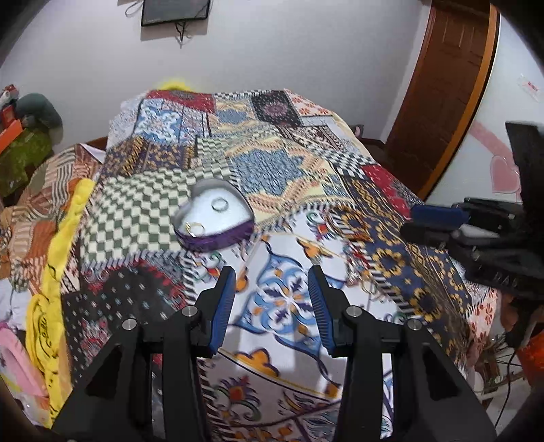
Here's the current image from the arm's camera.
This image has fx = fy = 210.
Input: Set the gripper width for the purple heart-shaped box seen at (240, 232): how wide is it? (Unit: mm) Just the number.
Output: 97
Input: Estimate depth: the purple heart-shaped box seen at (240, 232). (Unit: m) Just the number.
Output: 0.248
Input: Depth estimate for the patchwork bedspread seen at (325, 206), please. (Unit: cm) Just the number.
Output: 27.3
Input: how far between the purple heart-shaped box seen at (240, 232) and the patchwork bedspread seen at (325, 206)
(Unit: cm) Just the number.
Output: 11.7
